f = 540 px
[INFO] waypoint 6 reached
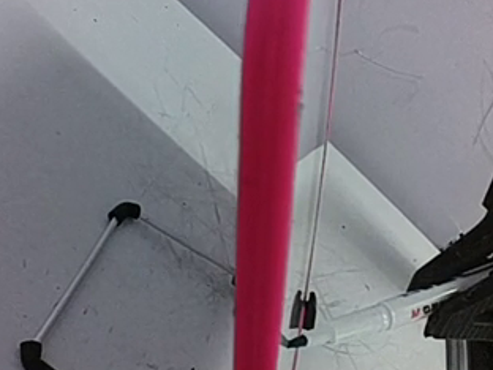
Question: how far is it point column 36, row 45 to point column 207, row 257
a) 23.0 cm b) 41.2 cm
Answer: a

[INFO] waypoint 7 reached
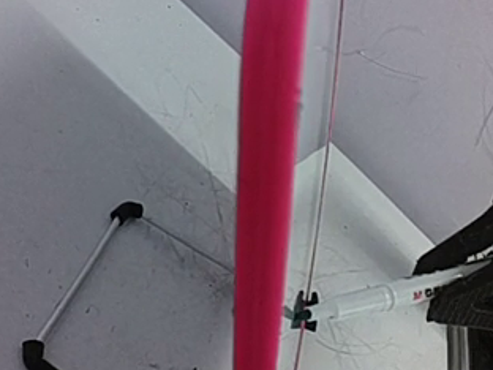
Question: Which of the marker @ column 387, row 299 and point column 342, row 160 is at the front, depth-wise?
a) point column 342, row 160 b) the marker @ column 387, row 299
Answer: b

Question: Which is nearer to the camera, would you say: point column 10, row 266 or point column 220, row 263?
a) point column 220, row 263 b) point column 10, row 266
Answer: b

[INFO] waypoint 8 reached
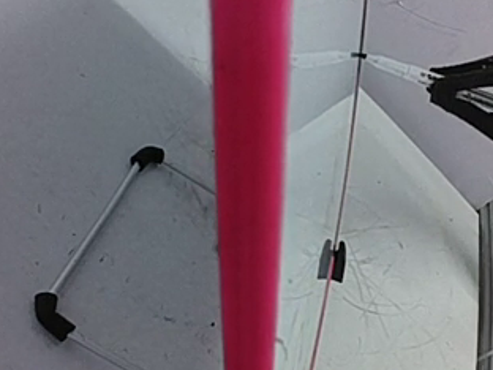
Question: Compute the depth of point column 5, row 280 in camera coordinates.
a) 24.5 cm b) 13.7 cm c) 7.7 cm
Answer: a

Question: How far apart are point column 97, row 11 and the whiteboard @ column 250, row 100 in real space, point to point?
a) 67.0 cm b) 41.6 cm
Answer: b

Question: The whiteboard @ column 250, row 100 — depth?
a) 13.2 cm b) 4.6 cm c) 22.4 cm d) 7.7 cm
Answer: b

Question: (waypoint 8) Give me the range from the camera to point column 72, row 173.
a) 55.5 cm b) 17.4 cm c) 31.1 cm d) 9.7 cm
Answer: c

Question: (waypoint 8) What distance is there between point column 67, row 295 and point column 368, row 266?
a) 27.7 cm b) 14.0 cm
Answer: a

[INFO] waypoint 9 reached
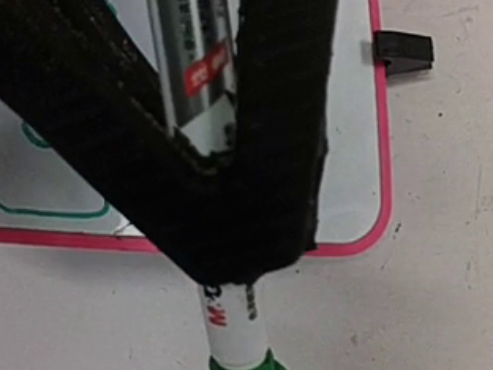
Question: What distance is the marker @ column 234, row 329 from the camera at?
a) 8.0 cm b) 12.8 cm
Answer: a

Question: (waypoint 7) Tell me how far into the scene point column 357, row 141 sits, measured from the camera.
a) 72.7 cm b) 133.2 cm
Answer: a

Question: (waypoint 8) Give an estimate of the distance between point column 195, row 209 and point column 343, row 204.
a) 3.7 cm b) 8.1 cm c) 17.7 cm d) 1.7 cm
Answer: c

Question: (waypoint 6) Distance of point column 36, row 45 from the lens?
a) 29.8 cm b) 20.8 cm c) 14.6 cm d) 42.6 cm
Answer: d

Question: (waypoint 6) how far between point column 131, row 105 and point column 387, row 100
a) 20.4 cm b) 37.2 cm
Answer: b

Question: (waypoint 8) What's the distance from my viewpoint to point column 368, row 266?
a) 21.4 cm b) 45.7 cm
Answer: b

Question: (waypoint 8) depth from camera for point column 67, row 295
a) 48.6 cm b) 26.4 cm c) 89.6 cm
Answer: b

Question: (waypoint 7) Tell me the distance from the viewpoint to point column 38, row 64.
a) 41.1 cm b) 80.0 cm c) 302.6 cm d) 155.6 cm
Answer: a

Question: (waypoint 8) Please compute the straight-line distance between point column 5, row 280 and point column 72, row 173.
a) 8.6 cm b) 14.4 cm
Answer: a

